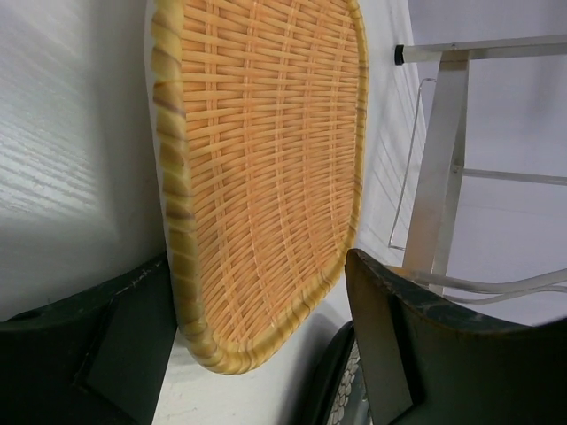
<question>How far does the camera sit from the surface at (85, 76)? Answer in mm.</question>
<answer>108</answer>
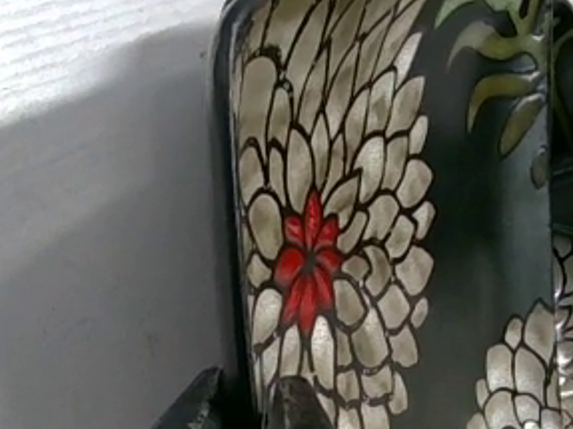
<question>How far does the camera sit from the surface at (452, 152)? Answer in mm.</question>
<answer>226</answer>
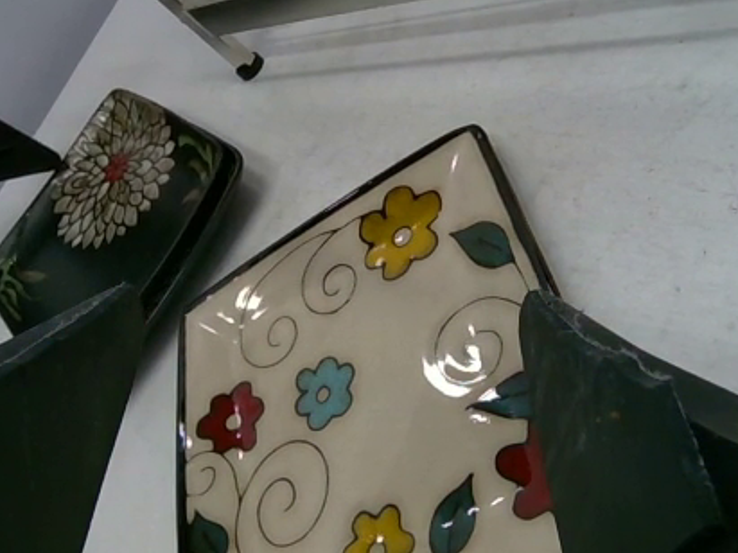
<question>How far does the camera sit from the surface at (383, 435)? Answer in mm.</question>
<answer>312</answer>
